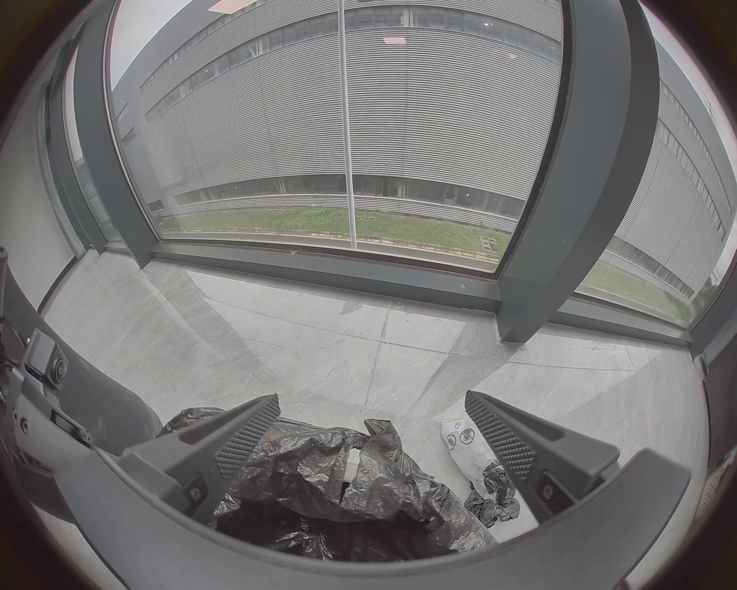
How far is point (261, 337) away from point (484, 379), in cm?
47.6
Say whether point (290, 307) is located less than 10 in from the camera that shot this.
No.
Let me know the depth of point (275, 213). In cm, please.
48.8
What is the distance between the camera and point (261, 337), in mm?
413
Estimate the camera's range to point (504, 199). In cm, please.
33.1
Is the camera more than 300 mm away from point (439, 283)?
Yes.
